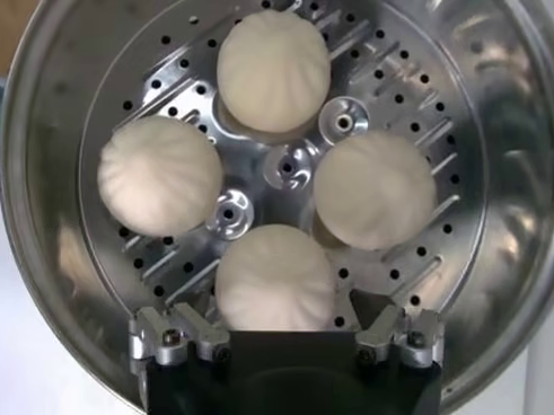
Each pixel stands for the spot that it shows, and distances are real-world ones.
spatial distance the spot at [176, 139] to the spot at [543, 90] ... 0.20 m
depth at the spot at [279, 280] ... 0.23 m
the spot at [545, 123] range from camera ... 0.20 m
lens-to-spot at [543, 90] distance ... 0.20 m
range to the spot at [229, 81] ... 0.23 m
